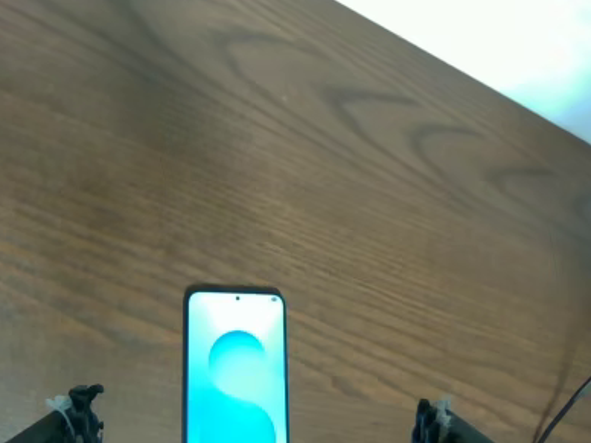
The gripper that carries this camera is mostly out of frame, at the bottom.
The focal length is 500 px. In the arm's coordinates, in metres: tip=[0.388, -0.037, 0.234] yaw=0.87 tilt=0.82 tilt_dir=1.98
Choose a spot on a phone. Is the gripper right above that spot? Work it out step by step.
Phone: at (233, 395)
Spot straight below the gripper: (89, 403)
Offset right in the image ≈ 0.093 m
Offset up in the image ≈ 0.006 m
Image right, in the arm's axes = (cos(yaw), sin(yaw)) = (cos(0.87), sin(0.87)) = (0.645, 0.764)
Image up, in the arm's axes = (-sin(yaw), cos(yaw)) = (-0.764, 0.645)
Move = offset right × image right + offset up × image up = 0.093 × (0.645, 0.764) + 0.006 × (-0.764, 0.645) = (0.055, 0.075) m
Goal = tip + move = (0.388, -0.037) + (0.055, 0.075) = (0.443, 0.038) m
Distance to move = √(0.055² + 0.075²) = 0.093 m
Lined up (within 0.02 m)? 0.093 ≥ 0.02, so no
